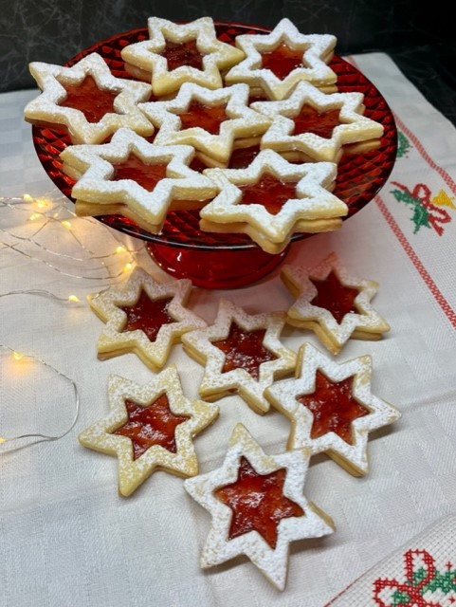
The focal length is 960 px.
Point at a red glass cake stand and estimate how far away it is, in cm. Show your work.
Pixel: (183, 224)
Edges: (66, 195), (391, 167)
Size in the image = sqrt((391 - 66)^2 + (195 - 167)^2) = 326 px
Actual size: about 17.8 cm
Distance = focal length * actual size / size in the image = 960 * 17.8 / 326 = 52.4 cm
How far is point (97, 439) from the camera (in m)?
0.47
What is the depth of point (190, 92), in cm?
53.5
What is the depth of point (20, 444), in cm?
48.0
